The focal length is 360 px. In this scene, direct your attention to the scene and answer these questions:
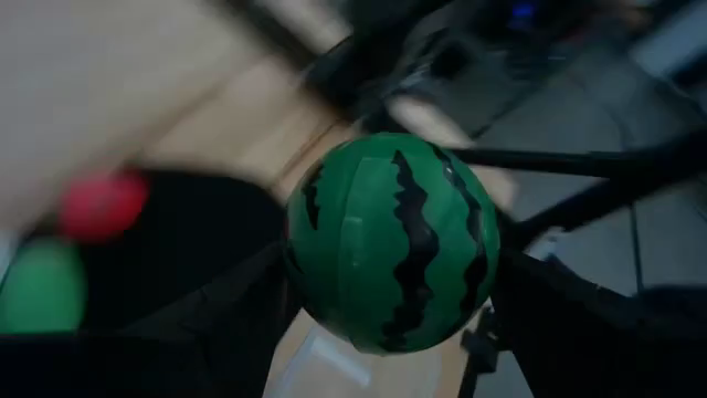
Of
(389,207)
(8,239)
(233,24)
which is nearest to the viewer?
(389,207)

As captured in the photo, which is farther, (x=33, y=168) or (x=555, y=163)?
(x=555, y=163)

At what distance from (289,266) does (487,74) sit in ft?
9.93

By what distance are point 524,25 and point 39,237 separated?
10.281 feet

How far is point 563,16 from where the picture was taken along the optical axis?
259.6 cm

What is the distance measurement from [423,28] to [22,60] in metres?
0.46

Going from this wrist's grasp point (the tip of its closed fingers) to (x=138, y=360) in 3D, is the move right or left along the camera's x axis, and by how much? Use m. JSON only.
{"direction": "left", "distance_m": 0.037}

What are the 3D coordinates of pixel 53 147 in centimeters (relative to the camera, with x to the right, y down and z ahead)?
(-29.3, -5.3, 34.2)

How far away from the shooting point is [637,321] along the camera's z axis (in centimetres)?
6.1

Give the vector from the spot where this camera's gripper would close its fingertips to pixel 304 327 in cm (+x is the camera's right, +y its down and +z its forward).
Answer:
(-6.5, 11.5, 27.1)

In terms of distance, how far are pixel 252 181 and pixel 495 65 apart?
9.405ft

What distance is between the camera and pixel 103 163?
0.36 metres

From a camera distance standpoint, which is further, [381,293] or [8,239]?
[8,239]

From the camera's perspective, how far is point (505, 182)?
0.75 metres

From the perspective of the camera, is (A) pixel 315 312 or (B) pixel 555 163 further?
(B) pixel 555 163

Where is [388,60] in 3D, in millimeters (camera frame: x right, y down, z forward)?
(47, -205, 516)

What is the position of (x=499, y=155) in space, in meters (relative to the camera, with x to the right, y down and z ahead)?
(0.209, -0.068, 0.518)

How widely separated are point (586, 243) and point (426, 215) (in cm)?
276.2

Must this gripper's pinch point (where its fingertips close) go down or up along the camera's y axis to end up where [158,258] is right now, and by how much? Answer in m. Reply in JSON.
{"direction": "down", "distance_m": 0.035}

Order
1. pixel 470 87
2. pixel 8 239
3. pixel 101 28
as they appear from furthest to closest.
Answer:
pixel 470 87
pixel 101 28
pixel 8 239

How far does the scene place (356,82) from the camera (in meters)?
0.55

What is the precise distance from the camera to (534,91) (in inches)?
113.60

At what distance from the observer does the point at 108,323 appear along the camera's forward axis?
295 mm

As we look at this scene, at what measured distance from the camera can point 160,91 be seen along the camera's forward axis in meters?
0.43

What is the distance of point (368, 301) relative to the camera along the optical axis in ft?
0.28

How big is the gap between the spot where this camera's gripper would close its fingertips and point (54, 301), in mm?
277

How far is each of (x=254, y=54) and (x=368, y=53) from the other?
0.588ft
